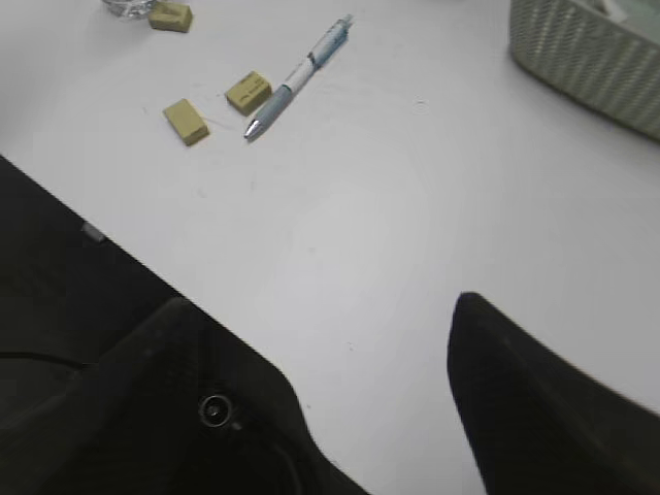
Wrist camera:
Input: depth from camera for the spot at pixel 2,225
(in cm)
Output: Roughly 115.7 centimetres
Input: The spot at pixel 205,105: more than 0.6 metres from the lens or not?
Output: No
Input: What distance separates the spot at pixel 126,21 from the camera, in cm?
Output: Roughly 44.2 centimetres
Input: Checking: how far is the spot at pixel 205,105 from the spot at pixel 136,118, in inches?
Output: Roughly 2.2 inches
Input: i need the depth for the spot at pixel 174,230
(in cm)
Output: Roughly 36.9 centimetres
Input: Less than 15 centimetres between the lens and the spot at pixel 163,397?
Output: Yes
